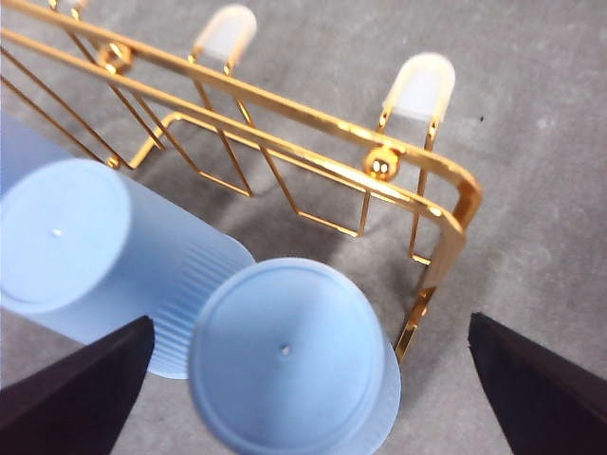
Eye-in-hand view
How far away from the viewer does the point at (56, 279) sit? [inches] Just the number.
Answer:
5.5
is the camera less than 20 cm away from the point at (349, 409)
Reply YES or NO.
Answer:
YES
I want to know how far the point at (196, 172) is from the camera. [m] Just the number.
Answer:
0.315
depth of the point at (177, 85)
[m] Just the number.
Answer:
0.346
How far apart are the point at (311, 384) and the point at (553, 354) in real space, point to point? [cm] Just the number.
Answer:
6.0
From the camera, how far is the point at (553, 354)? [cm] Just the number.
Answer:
9.6
